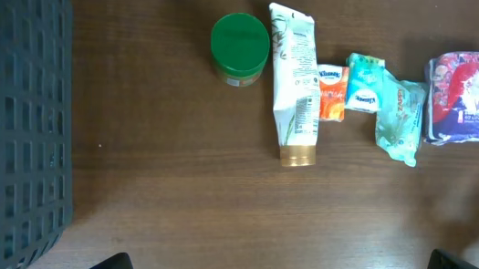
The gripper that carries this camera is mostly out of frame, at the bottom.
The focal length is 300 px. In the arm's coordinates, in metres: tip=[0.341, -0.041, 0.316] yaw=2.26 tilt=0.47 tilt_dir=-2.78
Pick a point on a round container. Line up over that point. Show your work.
Round container: at (240, 38)
Going straight down, the gripper lands at: (244, 184)
Offset right in the picture: about -0.009 m
Offset up in the picture: about 0.170 m
Picture right, in the arm's axes = (cos(yaw), sin(yaw)) = (cos(2.26), sin(2.26)) = (-0.636, 0.772)
Picture up, in the arm's axes = (-sin(yaw), cos(yaw)) = (-0.772, -0.636)
Move = offset right * picture right + offset up * picture up = -0.009 * (-0.636, 0.772) + 0.170 * (-0.772, -0.636) = (-0.126, -0.115) m
New position = tip + move = (0.341, -0.041) + (-0.126, -0.115) = (0.215, -0.156) m
Length of the move = sqrt((-0.126)^2 + (-0.115)^2) = 0.171 m
Lined up before moving (within 0.02 m)? 0.171 >= 0.02, so no
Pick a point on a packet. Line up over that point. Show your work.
Packet: at (333, 74)
Going straight down, the gripper lands at: (244, 184)
Offset right in the picture: about 0.119 m
Offset up in the picture: about 0.154 m
Picture right, in the arm's axes = (cos(yaw), sin(yaw)) = (cos(2.26), sin(2.26)) = (-0.636, 0.772)
Picture up, in the arm's axes = (-sin(yaw), cos(yaw)) = (-0.772, -0.636)
Move = offset right * picture right + offset up * picture up = 0.119 * (-0.636, 0.772) + 0.154 * (-0.772, -0.636) = (-0.195, -0.006) m
New position = tip + move = (0.341, -0.041) + (-0.195, -0.006) = (0.146, -0.047) m
Length of the move = sqrt((-0.195)^2 + (-0.006)^2) = 0.195 m
Lined up before moving (within 0.02 m)? 0.195 >= 0.02, so no
